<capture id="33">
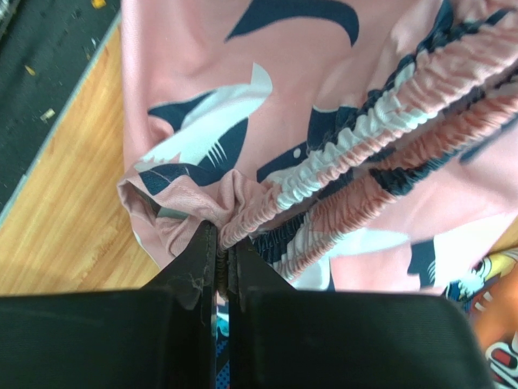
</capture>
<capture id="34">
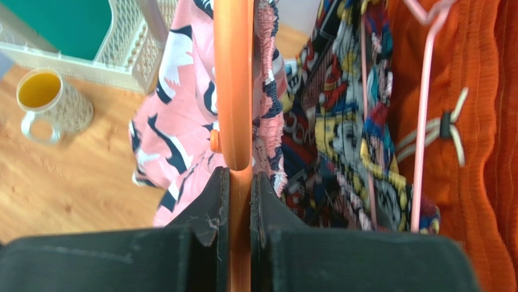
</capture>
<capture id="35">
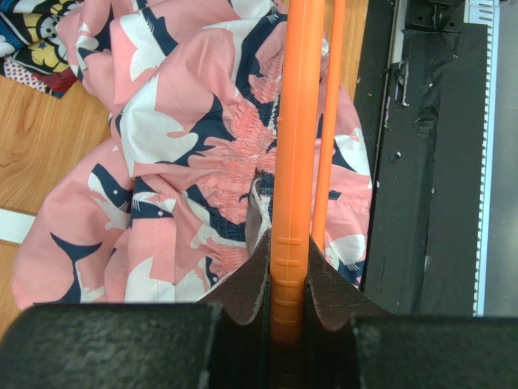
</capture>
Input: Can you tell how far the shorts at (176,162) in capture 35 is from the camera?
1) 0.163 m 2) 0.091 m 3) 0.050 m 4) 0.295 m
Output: 4)
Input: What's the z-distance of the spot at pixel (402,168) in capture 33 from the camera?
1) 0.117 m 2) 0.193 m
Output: 1)
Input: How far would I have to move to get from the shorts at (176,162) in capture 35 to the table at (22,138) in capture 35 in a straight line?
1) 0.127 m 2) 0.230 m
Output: 2)
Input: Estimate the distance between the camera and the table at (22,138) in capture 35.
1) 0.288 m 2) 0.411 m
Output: 2)
